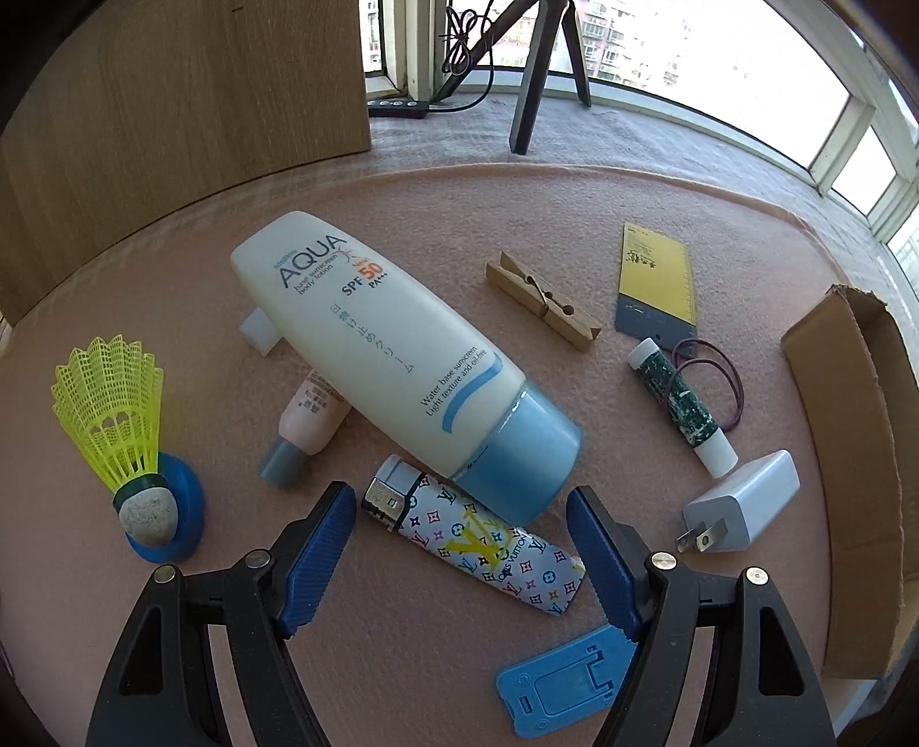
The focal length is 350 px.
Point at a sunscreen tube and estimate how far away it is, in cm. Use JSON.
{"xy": [397, 368], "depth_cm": 10.1}
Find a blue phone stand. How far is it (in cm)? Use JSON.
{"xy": [566, 684], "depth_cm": 9.3}
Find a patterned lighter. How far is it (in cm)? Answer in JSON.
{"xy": [476, 537], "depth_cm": 11.0}
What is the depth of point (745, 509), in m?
0.091
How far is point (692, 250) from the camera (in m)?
0.191
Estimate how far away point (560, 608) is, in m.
0.103
